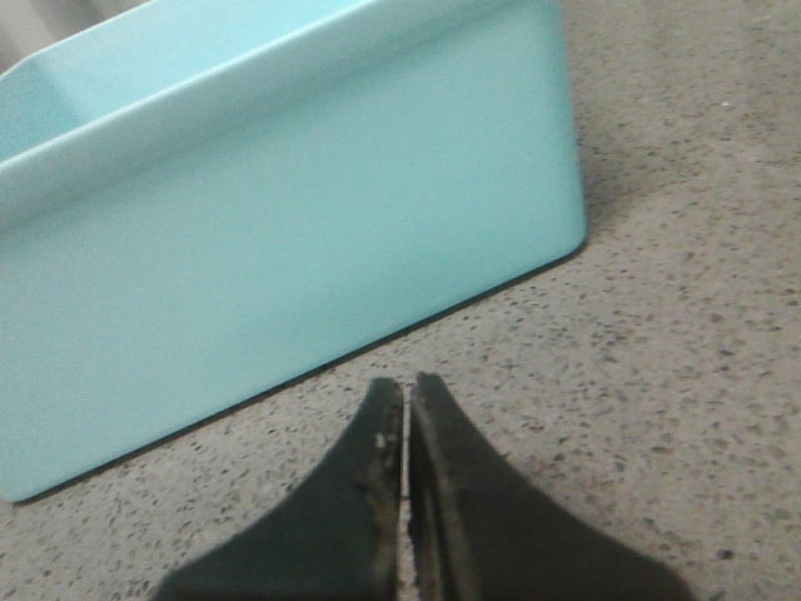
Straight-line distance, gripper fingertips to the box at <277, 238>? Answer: From the fingertips, the distance to the box at <277, 238> comes to 8.0 cm.
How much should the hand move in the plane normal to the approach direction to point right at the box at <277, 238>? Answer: The in-plane displacement from the gripper axis to the box at <277, 238> amounts to 3.4 cm left and 2.1 cm up.
